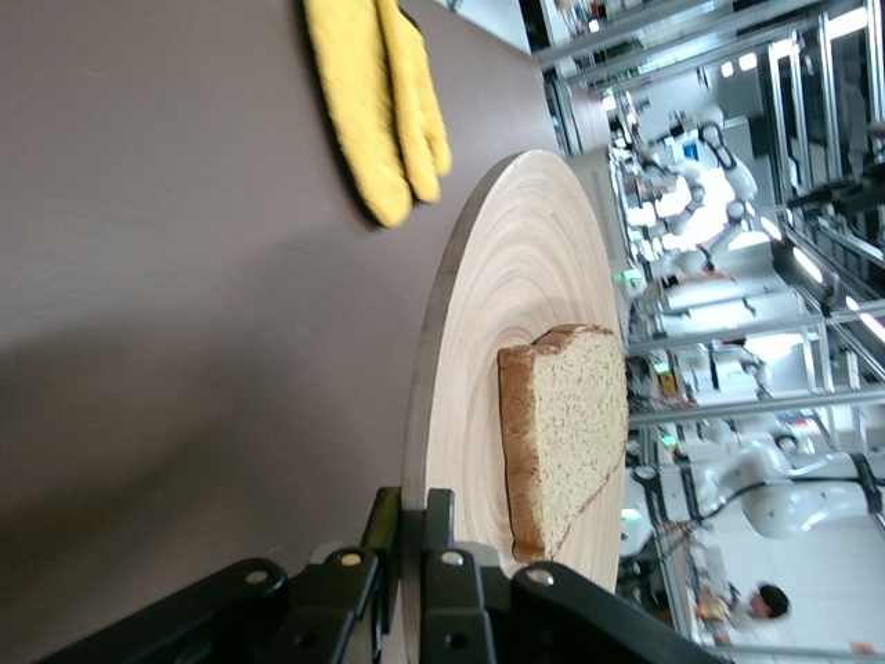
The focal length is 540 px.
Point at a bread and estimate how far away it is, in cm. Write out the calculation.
Pixel: (563, 383)
Edges: (559, 327), (570, 526)
Size in the image = sqrt((570 - 559)**2 + (526 - 327)**2) = 199 px
Physical size ~ 10.9 cm
Distance = focal length * physical size / size in the image = 540 * 10.9 / 199 = 29.6 cm
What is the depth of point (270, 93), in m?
0.384
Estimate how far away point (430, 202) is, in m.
0.621
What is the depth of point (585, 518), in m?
0.319
